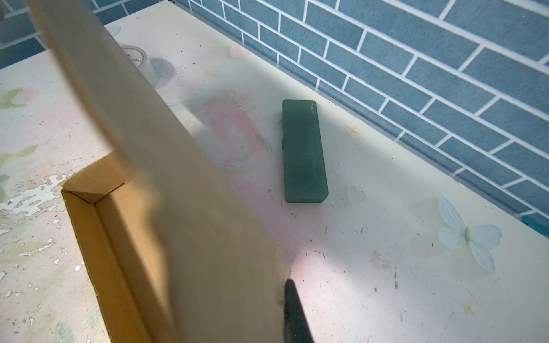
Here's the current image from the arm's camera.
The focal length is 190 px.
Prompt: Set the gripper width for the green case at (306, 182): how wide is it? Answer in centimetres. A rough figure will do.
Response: I'd estimate 7 centimetres.

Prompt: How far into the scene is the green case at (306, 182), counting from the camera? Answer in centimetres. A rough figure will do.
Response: Somewhere near 31 centimetres.

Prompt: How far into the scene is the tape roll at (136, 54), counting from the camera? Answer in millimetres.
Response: I'd estimate 405 millimetres.

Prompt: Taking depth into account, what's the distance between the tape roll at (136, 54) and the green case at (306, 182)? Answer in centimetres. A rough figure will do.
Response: That's roughly 43 centimetres.

